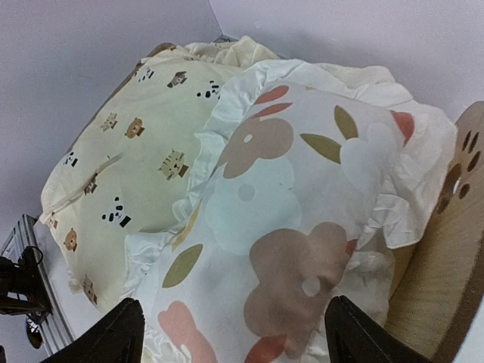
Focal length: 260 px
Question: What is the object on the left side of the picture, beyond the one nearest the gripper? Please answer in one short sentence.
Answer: It is a cream-coloured, soft-looking item printed with small brown animal faces and paw prints.

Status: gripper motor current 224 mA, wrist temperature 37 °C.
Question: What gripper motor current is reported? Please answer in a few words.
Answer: 224 mA

Question: Exercise: find the lateral displacement from the fingertips to the spot at (295,227). No need to be exact.
Answer: 3 centimetres right.

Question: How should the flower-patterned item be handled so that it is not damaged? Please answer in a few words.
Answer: Grip it gently, without tearing it.

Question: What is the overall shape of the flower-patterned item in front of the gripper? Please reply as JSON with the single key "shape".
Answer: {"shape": "roughly rectangular"}

